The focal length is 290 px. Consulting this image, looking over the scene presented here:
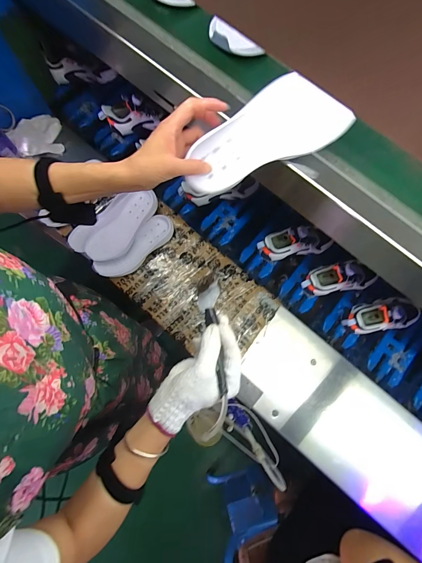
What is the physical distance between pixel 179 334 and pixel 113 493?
0.364 m

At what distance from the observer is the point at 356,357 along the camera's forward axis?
2.983 ft

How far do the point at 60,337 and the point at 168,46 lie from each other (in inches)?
17.19

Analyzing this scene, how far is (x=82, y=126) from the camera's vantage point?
0.882m

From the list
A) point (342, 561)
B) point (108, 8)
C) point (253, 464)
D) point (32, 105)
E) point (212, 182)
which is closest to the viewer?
point (212, 182)

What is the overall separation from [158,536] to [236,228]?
146.5cm

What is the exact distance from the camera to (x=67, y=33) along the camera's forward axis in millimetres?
523

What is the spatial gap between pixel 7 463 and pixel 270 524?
2.914 feet

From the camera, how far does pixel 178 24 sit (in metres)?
0.448

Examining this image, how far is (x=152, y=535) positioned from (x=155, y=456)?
4.514 ft

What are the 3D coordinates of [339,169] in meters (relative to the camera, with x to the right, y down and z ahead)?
(0.171, -0.149, 0.389)

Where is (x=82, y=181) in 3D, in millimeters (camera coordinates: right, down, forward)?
(-172, -133, 388)

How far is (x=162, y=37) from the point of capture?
434 mm

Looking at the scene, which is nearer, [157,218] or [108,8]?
[108,8]

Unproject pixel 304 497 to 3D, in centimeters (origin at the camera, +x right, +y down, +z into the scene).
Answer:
(31.0, 71.7, 96.5)

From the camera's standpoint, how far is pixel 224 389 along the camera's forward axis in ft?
1.229

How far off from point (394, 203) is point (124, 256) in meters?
0.570

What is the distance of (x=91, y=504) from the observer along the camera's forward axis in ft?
1.198

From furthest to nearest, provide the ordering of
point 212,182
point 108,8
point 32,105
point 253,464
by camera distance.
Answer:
point 253,464
point 32,105
point 108,8
point 212,182

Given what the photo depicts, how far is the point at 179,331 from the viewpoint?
704 millimetres

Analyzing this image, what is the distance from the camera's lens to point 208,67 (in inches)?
16.84

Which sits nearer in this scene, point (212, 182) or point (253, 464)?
point (212, 182)

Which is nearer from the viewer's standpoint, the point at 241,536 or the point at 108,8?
the point at 108,8
